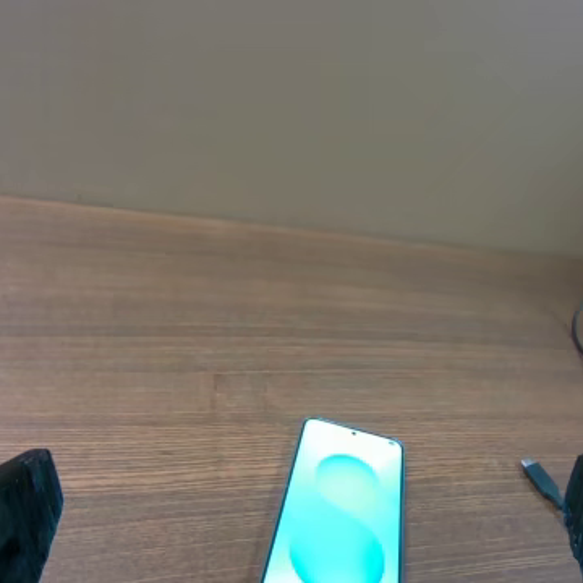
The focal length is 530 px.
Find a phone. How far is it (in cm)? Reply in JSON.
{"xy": [337, 543], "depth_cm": 27.6}
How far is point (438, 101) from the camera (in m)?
0.611
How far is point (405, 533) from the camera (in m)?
0.297
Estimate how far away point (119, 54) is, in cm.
51.0
